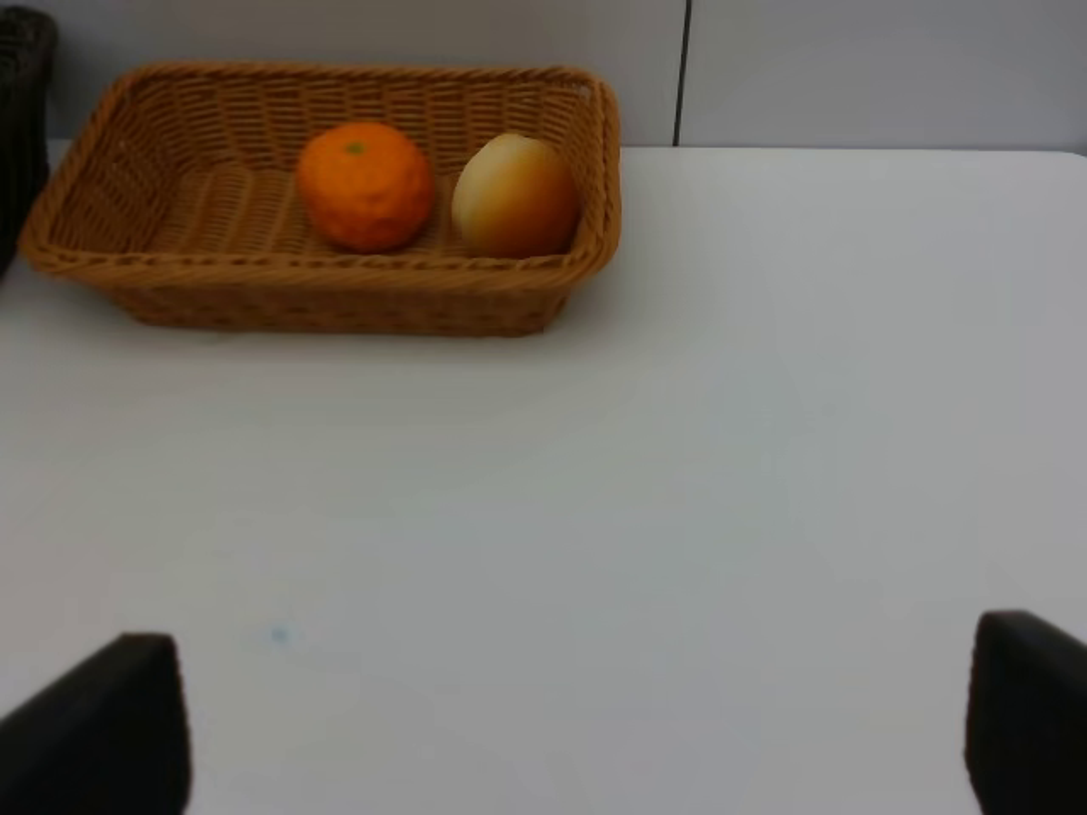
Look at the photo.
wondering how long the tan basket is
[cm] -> approximately 30.0 centimeters
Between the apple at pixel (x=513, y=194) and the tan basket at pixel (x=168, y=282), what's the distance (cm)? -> approximately 17.4 centimeters
